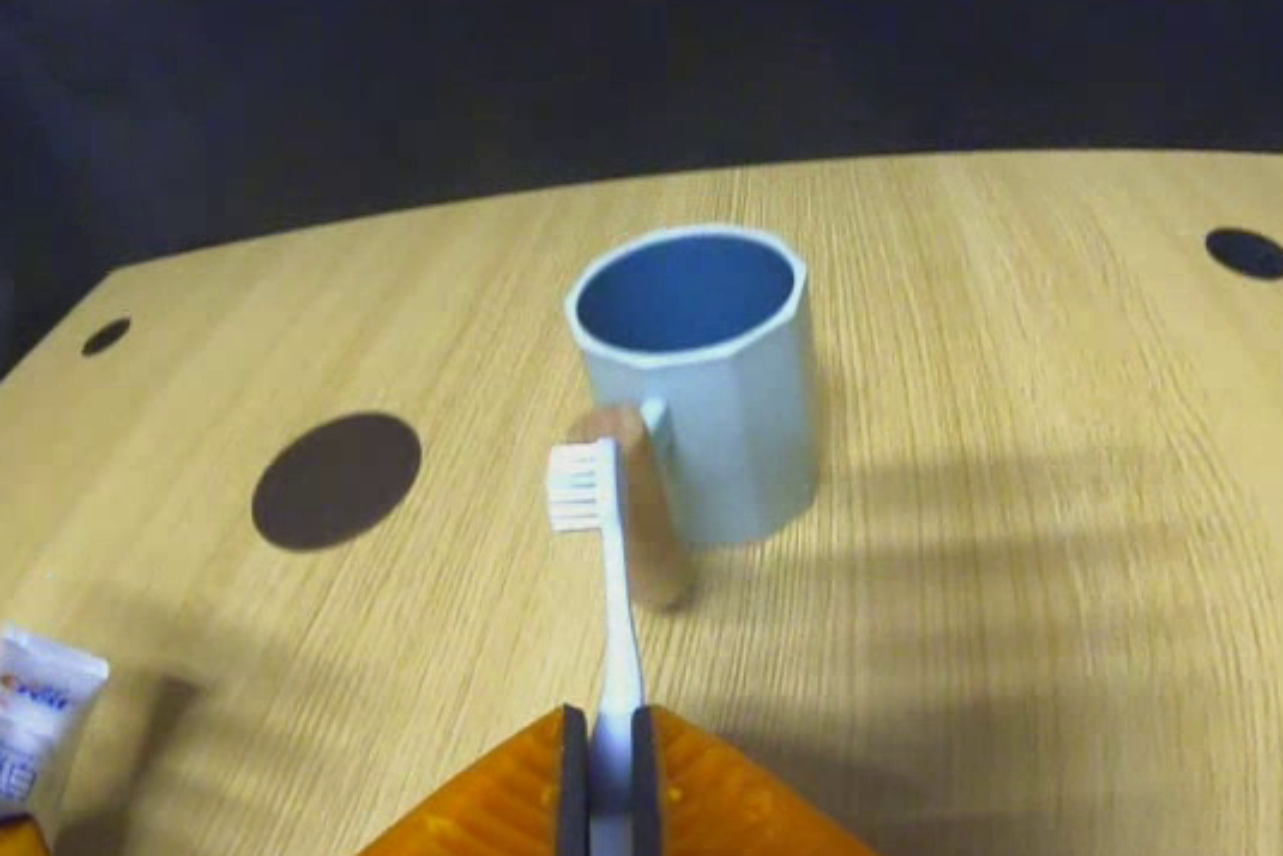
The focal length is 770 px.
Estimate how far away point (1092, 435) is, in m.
0.265
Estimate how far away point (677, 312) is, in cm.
28.7
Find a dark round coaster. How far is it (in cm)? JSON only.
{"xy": [334, 480], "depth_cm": 35.9}
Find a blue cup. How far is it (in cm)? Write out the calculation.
Pixel: (708, 394)
Opposite edges: (595, 395), (813, 378)
Span in the image = sqrt((813 - 595)^2 + (395 - 378)^2) = 219 px
Real span: about 7.1 cm
Distance from the camera = focal length * real span / span in the image = 770 * 7.1 / 219 = 25.0 cm
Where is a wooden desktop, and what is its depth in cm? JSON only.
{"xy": [1092, 658], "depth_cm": 19.5}
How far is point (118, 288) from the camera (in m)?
0.666
